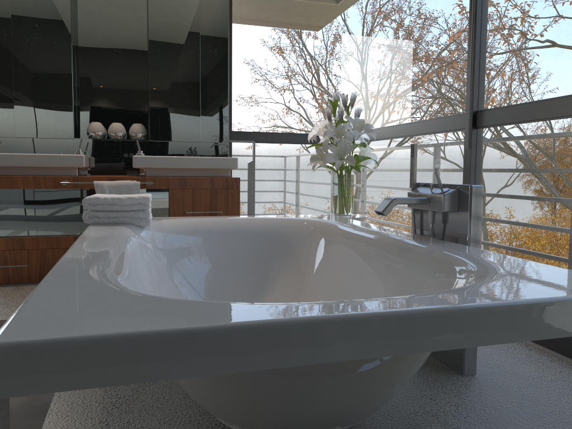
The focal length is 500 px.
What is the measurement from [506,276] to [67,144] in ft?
11.0

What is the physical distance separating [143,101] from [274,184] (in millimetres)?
2943

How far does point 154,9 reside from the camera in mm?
3791

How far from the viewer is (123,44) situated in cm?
397

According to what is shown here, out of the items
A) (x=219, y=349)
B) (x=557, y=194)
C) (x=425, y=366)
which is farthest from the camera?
(x=557, y=194)

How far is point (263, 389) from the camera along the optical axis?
1.12m

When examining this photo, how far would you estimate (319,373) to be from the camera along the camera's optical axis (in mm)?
1115

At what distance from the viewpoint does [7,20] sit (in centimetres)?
353

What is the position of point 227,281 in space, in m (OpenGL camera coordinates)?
(-0.30, -0.37, -2.53)

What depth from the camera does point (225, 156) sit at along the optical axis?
13.3 feet

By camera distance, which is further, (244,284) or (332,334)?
(244,284)

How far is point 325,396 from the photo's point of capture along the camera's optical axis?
115 cm

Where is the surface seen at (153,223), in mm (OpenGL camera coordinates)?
(-655, -70, -2446)

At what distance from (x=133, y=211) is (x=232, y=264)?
57 cm

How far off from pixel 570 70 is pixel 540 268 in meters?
2.60

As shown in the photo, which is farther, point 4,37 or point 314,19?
point 314,19

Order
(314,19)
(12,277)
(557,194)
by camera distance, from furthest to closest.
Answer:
(557,194) → (314,19) → (12,277)

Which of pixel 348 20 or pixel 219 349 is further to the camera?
pixel 348 20

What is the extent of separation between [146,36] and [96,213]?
226 centimetres

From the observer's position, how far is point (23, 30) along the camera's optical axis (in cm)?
355

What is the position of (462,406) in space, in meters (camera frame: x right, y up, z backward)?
(0.58, -0.64, -1.62)

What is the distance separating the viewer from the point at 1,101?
356cm

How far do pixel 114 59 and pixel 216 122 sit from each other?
944 mm
